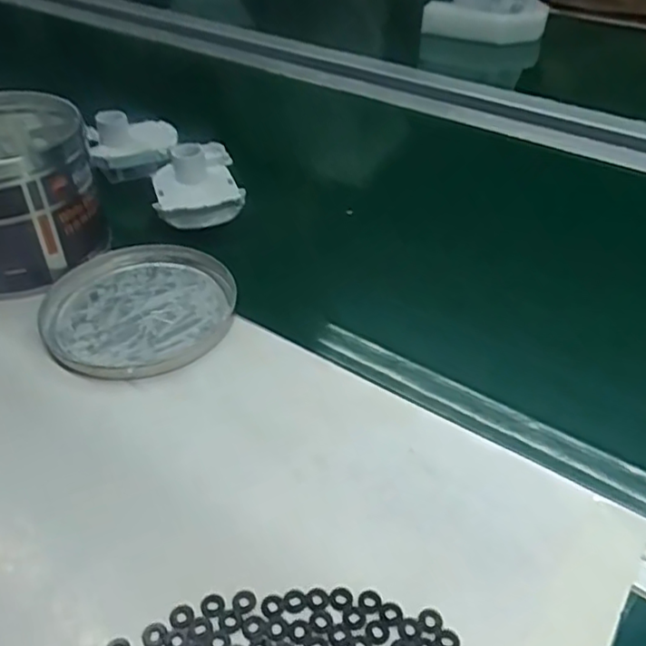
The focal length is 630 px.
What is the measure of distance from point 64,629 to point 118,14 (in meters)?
0.873

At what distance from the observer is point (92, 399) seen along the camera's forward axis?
381 millimetres

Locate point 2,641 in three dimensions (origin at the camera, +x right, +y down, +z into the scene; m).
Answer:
(-0.140, 0.139, 0.278)

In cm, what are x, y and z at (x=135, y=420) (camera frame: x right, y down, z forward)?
(-10.9, 5.7, 36.8)

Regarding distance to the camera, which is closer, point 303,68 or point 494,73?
point 303,68

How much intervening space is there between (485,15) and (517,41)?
0.230ft

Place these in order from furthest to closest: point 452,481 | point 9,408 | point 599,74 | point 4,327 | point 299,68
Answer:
point 599,74 > point 299,68 > point 4,327 > point 9,408 > point 452,481

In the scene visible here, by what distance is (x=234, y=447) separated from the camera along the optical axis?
1.149ft

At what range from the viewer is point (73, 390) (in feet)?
1.266

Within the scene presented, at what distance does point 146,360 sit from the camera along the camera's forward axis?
1.329 ft

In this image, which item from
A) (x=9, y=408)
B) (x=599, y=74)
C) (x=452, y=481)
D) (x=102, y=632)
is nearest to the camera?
(x=102, y=632)

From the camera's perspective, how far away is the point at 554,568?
0.993 ft

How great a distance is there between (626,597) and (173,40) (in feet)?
2.713

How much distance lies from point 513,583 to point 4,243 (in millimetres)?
373

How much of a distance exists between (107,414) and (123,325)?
79 mm

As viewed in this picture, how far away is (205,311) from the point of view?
1.453 ft

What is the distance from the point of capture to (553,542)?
31.5cm

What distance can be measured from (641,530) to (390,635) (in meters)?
0.139

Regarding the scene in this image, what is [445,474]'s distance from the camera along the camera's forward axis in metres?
0.345

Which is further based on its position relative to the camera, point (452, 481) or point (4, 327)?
point (4, 327)

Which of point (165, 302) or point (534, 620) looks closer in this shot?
point (534, 620)

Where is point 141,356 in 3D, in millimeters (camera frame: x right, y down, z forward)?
(-117, 21, 410)

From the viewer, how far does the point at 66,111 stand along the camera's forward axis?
1.548ft
